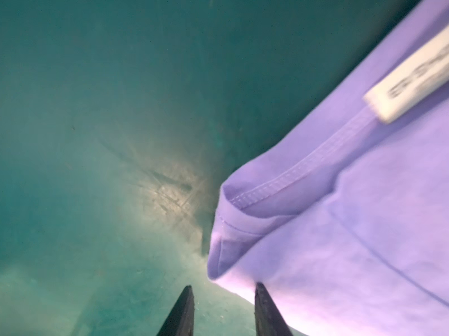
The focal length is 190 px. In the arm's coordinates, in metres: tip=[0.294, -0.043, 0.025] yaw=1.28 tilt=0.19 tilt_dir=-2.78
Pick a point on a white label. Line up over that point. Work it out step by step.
White label: at (423, 63)
Where the gripper would land: (224, 267)
Offset right in the picture ≈ 0.073 m
Offset up in the picture ≈ 0.092 m
Picture right, in the arm's axes = (cos(yaw), sin(yaw)) = (cos(1.28), sin(1.28)) = (0.287, 0.958)
Picture up, in the arm's axes = (-sin(yaw), cos(yaw)) = (-0.958, 0.287)
Move = offset right × picture right + offset up × picture up = 0.073 × (0.287, 0.958) + 0.092 × (-0.958, 0.287) = (-0.067, 0.096) m
New position = tip + move = (0.294, -0.043) + (-0.067, 0.096) = (0.227, 0.053) m
Length of the move = √((-0.067)² + 0.096²) = 0.117 m
Lined up before moving (within 0.02 m)? 0.117 ≥ 0.02, so no
